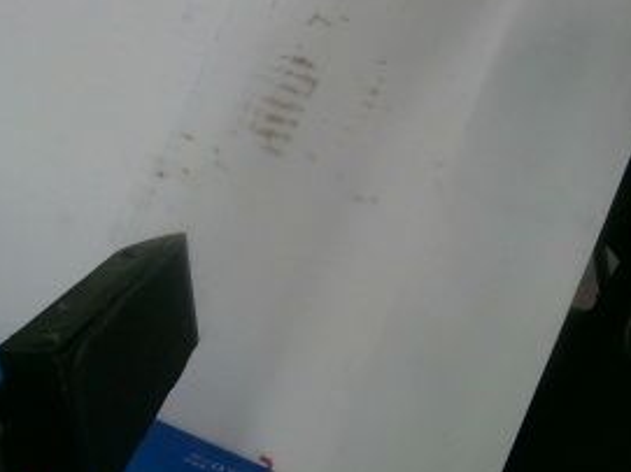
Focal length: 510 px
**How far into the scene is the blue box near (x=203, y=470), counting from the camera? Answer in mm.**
307 mm

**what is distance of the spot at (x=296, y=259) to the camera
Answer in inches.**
13.7 in

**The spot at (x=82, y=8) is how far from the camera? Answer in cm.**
36.7 cm

